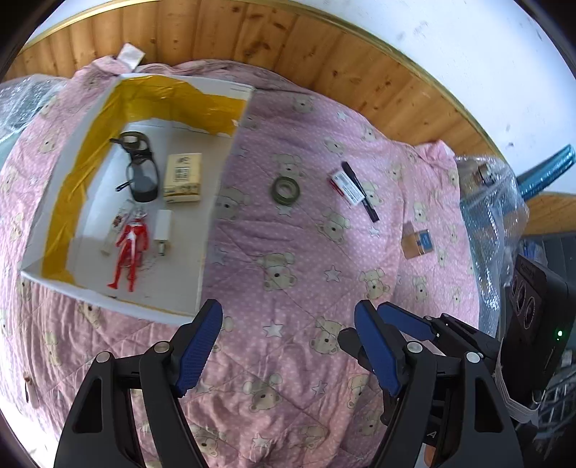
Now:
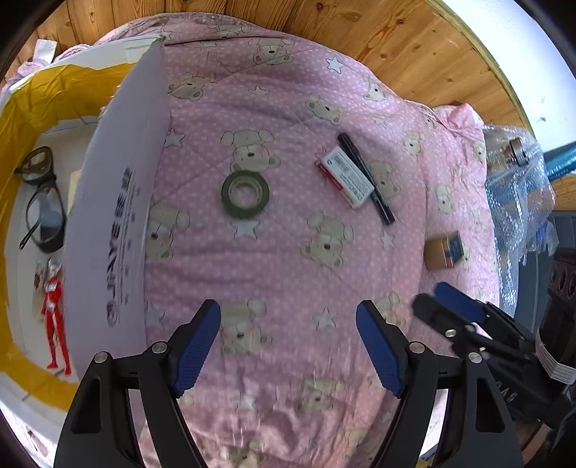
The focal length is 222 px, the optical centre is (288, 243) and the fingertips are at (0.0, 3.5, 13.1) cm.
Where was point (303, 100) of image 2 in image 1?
[320, 139]
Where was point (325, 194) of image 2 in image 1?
[333, 198]
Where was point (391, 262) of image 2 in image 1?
[377, 246]
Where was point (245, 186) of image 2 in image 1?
[284, 186]
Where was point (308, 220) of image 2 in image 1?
[322, 211]
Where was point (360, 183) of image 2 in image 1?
[355, 193]
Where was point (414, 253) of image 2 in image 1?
[393, 242]
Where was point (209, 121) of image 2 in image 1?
[263, 144]
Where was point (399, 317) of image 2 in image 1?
[384, 284]
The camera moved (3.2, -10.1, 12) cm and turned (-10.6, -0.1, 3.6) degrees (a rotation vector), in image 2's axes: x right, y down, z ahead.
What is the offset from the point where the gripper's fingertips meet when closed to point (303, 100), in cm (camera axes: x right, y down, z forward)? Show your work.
Match in image 1: (320, 139)
Lens distortion: too large to triangulate
Depth by eye ~ 24.5 cm
Right of the camera ~ 2.0 cm
Down from the camera ~ -18.7 cm
From the fingertips = (right, down, depth) - fingertips = (2.0, -18.7, 24.5) - (0.0, 3.5, 13.1) = (2.0, -22.2, 11.4) cm
Would the fingertips close on that exact spot? no
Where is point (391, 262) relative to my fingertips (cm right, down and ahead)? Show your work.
Match in image 1: (377, 246)
Lens distortion: small
Without the rotation = (377, 246) rotated by (10.6, 0.1, -3.6) degrees = (378, 199)
Disparity in y = 199 - 262 = -63 px
Pixels from centre = 199 - 243 = -44 px
Depth = (focal length * move down - pixels from centre * move ahead) / disparity = (222 * (-10.1) - (-44) * 12) / (-63) = (-2242.2 - (-528)) / (-63) = -1714.2 / (-63) = 27.2 cm
Right of the camera ~ 13.8 cm
Down from the camera ~ 2.4 cm
From the fingertips = (right, down, depth) - fingertips = (13.8, 2.4, 27.2) - (0.0, 3.5, 13.1) = (13.8, -1.1, 14.1) cm
Would the fingertips close on that exact spot? no
